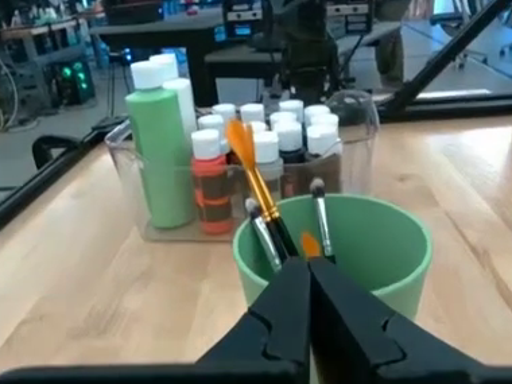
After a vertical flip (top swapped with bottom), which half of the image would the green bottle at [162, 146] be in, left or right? left
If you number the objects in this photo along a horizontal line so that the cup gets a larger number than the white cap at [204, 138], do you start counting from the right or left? left
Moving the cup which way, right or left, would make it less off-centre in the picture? left
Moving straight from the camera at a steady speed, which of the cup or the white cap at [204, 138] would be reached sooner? the cup
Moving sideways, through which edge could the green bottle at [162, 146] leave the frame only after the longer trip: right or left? right
